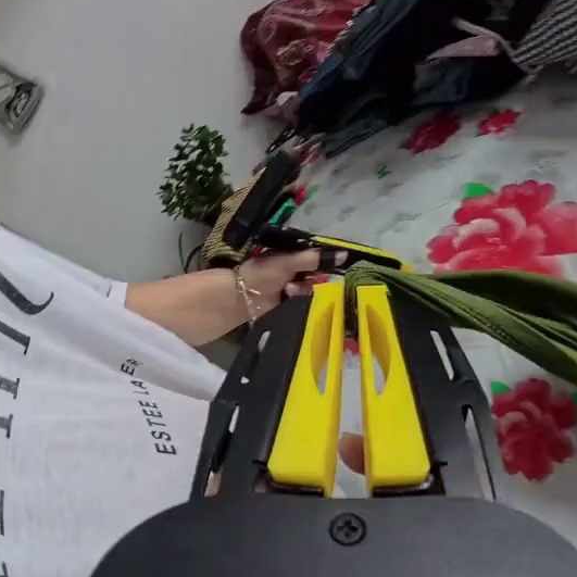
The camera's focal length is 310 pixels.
* **the surface at 565,213 depth value (centimeters):** 22.9
* **farther from camera (the surface at 86,248 vs the surface at 571,467):** surface at 86,248
* **the surface at 497,390 depth (from camera) (centimeters):** 21.3
